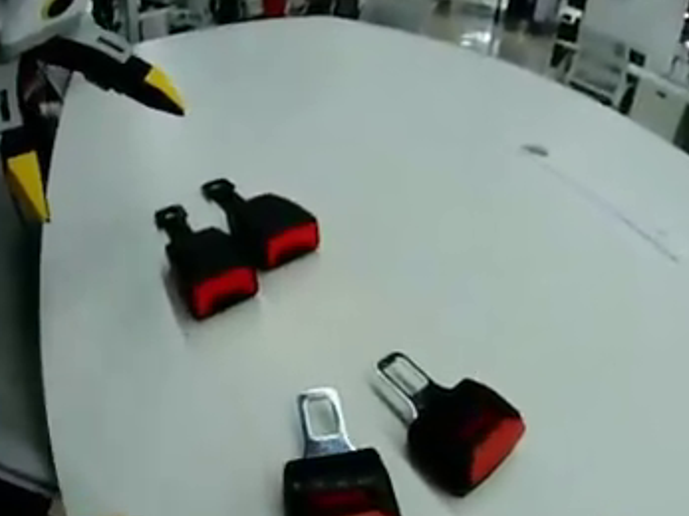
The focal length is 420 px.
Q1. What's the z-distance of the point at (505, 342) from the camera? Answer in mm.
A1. The point at (505, 342) sits about 268 mm away.

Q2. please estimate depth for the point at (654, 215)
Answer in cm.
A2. 45.1 cm or so.

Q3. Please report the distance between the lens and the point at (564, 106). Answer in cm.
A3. Approximately 80.5 cm.

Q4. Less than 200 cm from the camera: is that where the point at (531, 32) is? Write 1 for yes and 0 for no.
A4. 0

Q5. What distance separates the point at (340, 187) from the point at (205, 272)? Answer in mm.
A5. It comes to 192 mm.

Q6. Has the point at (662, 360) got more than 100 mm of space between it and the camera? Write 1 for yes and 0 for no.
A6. 1

